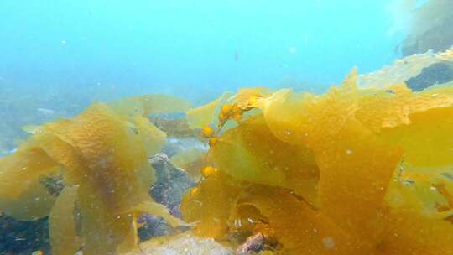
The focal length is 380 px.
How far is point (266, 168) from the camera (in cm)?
82.6
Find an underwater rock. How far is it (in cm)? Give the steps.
Pixel: (164, 196)
Endpoints: (153, 236), (168, 157)
Size in the image = sqrt((168 - 153)^2 + (236 - 157)^2) = 80 px
Actual size ≈ 30.8 cm
Depth = focal length * actual size / size in the image = 380 * 30.8 / 80 = 146.3 cm
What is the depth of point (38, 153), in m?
1.08
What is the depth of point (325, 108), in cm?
75.9
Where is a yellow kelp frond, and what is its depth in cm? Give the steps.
Pixel: (265, 158)
Endpoints: (218, 140), (317, 179)
Size in the image = sqrt((317 - 218)^2 + (179 - 140)^2) = 106 px
Actual size ≈ 23.7 cm
Depth = focal length * actual size / size in the image = 380 * 23.7 / 106 = 85.0 cm
